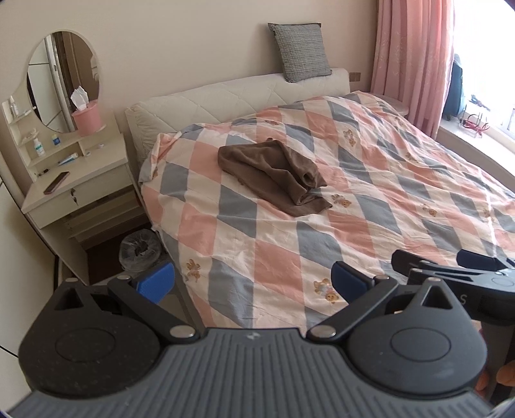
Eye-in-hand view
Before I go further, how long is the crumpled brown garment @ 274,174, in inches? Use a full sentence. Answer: The maximum extent of the crumpled brown garment @ 274,174 is roughly 15.9 in.
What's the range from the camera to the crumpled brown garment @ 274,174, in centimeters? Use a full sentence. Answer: Measured from the camera, the crumpled brown garment @ 274,174 is 76.9 cm away.
